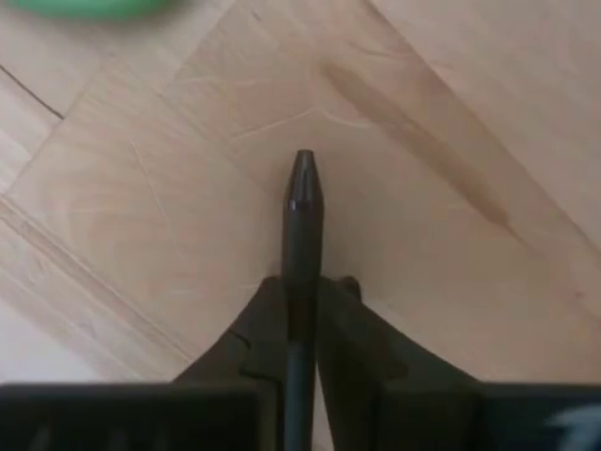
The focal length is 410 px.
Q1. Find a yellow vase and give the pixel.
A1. No yellow vase in view.

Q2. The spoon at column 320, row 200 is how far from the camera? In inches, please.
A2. No spoon visible.

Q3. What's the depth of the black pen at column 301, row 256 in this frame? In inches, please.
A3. 3.4 inches.

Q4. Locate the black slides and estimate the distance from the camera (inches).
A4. No black slides in this image.

